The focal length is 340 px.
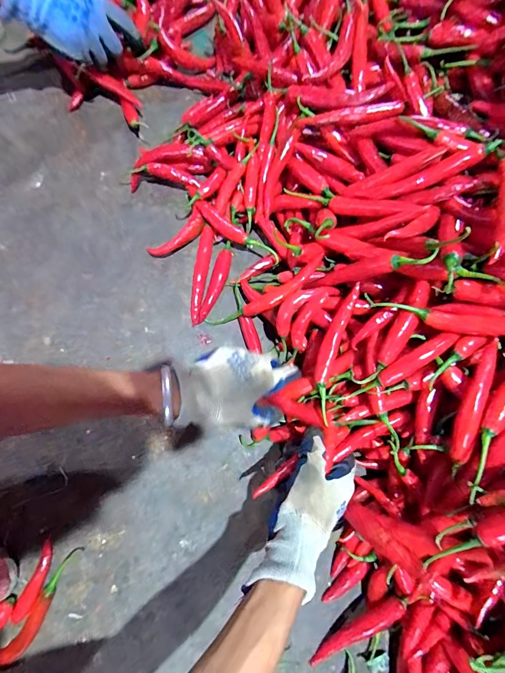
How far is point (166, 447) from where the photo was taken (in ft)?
1.40

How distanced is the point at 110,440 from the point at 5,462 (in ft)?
0.41

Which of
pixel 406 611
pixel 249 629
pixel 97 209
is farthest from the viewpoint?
pixel 97 209

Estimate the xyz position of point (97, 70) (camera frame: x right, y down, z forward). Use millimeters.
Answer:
(-218, -372, 477)

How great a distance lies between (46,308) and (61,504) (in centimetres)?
24.5

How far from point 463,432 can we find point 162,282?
38.3 cm

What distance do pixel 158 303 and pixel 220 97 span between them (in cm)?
29.3

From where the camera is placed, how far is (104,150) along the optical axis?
1.632 ft

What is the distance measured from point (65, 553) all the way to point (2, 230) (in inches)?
16.62

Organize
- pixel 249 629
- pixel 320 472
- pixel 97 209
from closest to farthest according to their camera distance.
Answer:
pixel 249 629 → pixel 320 472 → pixel 97 209

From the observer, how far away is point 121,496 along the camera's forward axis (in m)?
0.41

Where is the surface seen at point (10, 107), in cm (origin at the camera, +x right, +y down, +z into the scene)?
(-35.7, -33.7, 50.2)

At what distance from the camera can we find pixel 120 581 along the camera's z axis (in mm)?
395

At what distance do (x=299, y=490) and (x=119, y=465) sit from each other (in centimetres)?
23.3

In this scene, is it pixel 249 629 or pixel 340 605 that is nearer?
pixel 249 629

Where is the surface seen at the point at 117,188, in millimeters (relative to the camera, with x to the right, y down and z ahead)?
(-192, -210, 484)

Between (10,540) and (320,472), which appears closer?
(320,472)

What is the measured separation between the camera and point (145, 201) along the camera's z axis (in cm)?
48.2

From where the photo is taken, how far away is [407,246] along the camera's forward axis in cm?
34.5

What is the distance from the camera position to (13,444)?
419mm

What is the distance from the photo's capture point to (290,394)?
393mm

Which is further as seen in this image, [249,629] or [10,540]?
[10,540]

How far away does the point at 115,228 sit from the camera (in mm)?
472
